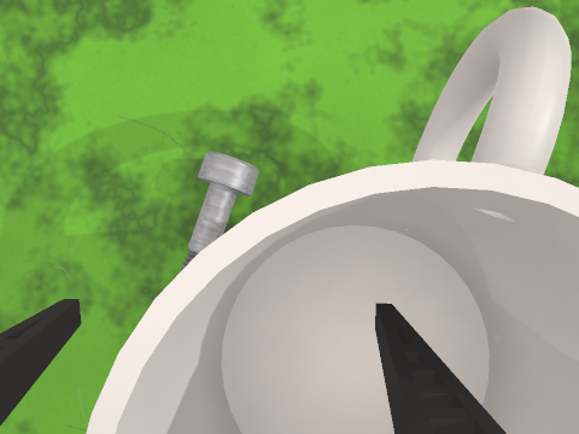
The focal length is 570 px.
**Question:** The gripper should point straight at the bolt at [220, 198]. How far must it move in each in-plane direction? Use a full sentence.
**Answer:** The gripper is lined up with the bolt at [220, 198] once it moves 0.7 centimeters to the left and 1.7 centimeters up.

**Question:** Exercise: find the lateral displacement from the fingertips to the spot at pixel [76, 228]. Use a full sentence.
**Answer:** The sideways correction needed to align the end effector with the spot at pixel [76, 228] is 4.9 centimeters to the left.

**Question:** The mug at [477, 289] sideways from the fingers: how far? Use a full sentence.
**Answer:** The arm's lateral step to align the jaws with the mug at [477, 289] is 6.1 centimeters to the right.

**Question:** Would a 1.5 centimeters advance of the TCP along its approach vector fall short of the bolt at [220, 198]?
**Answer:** Yes.

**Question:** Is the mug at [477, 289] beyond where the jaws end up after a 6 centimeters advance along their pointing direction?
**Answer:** No.

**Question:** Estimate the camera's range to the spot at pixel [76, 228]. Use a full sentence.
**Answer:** Relative to the camera, the spot at pixel [76, 228] sits at a depth of 16.2 centimeters.

